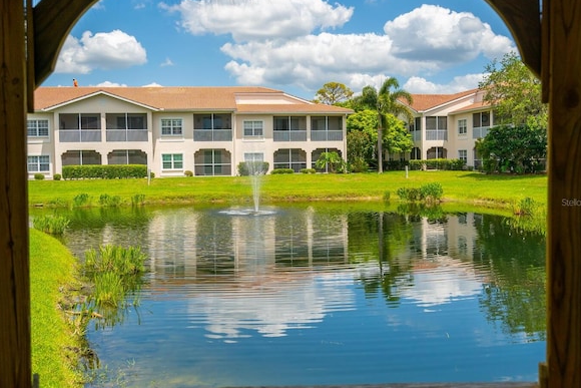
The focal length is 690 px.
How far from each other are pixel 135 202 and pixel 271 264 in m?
16.4

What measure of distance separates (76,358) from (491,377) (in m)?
4.31

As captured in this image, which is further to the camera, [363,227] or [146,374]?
[363,227]

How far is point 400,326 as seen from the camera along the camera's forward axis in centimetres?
884

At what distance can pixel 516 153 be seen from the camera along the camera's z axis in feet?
130

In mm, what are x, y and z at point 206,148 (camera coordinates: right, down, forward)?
(-5352, -2883, 43908)

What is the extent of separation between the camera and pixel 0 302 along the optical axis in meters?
2.62

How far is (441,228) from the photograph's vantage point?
19.7 metres

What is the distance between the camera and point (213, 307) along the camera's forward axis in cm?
994

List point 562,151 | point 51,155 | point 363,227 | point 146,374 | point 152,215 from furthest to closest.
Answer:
point 51,155 → point 152,215 → point 363,227 → point 146,374 → point 562,151

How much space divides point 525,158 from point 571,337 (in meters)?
38.6

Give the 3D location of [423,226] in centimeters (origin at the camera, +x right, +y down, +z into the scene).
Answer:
(391, 95, 2028)

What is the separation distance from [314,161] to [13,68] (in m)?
43.3

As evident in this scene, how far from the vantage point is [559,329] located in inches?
108

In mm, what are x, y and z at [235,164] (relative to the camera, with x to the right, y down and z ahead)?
(-3536, -1880, 44451)

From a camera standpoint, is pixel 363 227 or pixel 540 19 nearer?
pixel 540 19

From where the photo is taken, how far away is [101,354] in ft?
25.1

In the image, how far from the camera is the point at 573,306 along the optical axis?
273 centimetres

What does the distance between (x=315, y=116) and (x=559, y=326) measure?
143 feet

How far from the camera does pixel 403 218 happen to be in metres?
22.7

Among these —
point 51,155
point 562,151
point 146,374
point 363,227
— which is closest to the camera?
point 562,151

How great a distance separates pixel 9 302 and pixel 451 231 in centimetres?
1724

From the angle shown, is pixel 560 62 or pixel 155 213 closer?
pixel 560 62
